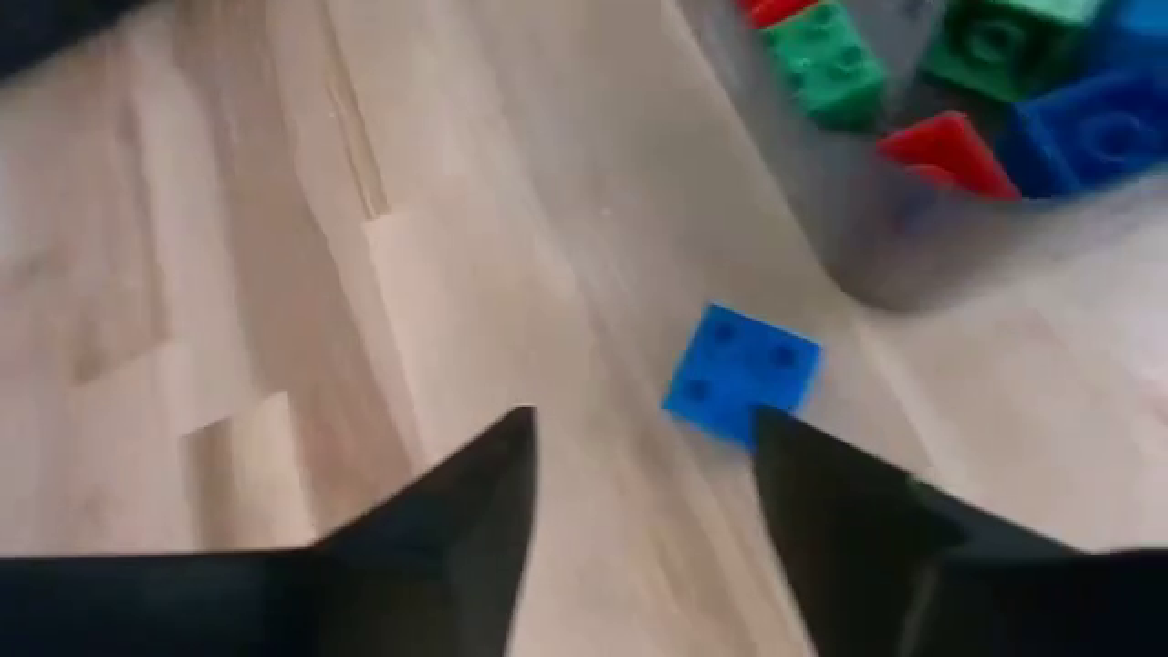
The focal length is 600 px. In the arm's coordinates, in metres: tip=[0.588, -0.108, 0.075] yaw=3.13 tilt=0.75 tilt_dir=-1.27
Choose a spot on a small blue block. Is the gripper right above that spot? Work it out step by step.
Small blue block: at (749, 365)
Where the gripper would land: (697, 472)
Error right in the picture ≈ 0.018 m
Error up in the picture ≈ 0.025 m
Picture right, in the arm's axes = (cos(yaw), sin(yaw)) = (cos(3.13), sin(3.13)) = (-1.000, 0.012)
Picture up, in the arm's axes = (-sin(yaw), cos(yaw)) = (-0.012, -1.000)
Move = error right * picture right + error up * picture up = 0.018 * (-1.000, 0.012) + 0.025 * (-0.012, -1.000) = (-0.018, -0.025) m
Goal = tip + move = (0.588, -0.108) + (-0.018, -0.025) = (0.570, -0.133) m
Distance to move = sqrt((-0.018)^2 + (-0.025)^2) = 0.031 m
Lined up (within 0.02 m)? 0.031 >= 0.02, so no
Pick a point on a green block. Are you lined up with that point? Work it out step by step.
Green block: at (1008, 42)
Where the gripper would land: (697, 472)
Error right in the picture ≈ 0.095 m
Error up in the picture ≈ 0.110 m
Picture right, in the arm's axes = (cos(yaw), sin(yaw)) = (cos(3.13), sin(3.13)) = (-1.000, 0.012)
Picture up, in the arm's axes = (-sin(yaw), cos(yaw)) = (-0.012, -1.000)
Move = error right * picture right + error up * picture up = 0.095 * (-1.000, 0.012) + 0.110 * (-0.012, -1.000) = (-0.096, -0.109) m
Goal = tip + move = (0.588, -0.108) + (-0.096, -0.109) = (0.492, -0.217) m
Distance to move = sqrt((-0.096)^2 + (-0.109)^2) = 0.145 m
Lined up (within 0.02 m)? 0.145 >= 0.02, so no
